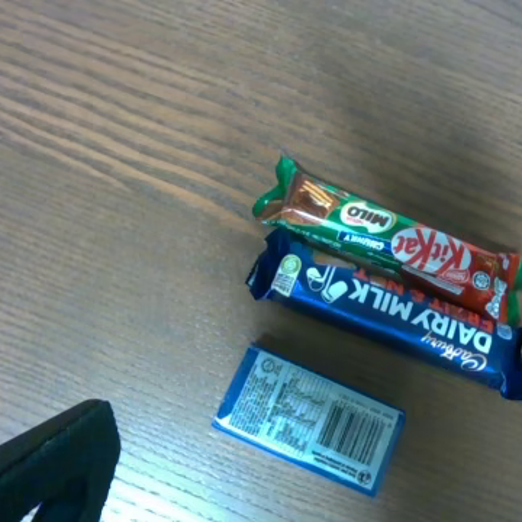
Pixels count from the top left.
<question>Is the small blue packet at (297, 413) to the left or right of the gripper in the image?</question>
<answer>Left</answer>
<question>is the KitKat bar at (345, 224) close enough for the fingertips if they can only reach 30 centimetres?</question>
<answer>Yes</answer>
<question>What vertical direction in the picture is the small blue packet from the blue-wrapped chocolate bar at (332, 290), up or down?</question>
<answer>Down</answer>
